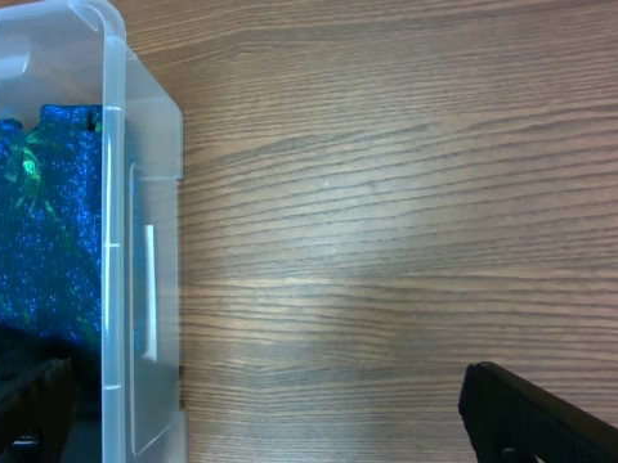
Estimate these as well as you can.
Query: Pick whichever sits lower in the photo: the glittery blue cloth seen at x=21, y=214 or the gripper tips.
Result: The gripper tips
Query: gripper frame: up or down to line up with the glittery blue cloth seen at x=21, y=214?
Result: Down
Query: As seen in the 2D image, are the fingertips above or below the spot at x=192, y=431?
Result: Above
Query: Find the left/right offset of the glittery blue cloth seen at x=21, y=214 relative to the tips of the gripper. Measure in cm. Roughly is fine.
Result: Left 20 centimetres
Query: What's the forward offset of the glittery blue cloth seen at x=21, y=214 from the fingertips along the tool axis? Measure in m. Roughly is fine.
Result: Approximately 0.24 metres
